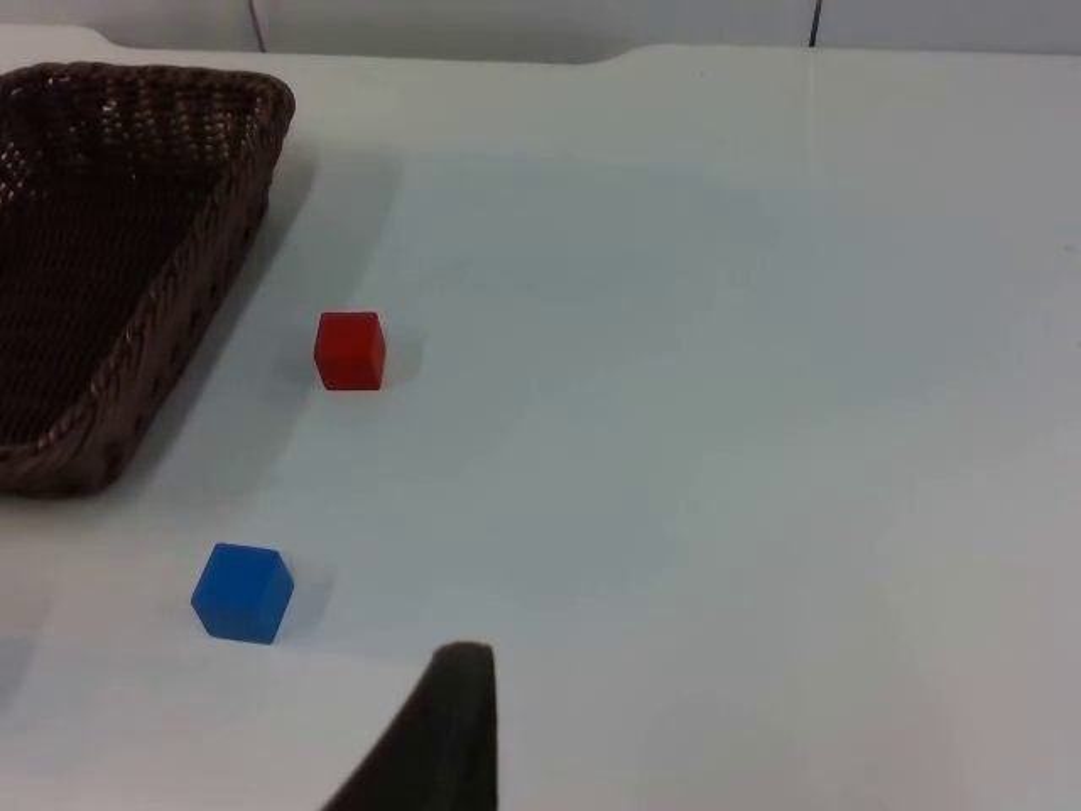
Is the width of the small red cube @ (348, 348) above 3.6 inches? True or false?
false
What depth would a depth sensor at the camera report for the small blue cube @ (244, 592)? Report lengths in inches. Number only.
16.7
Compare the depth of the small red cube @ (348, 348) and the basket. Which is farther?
basket
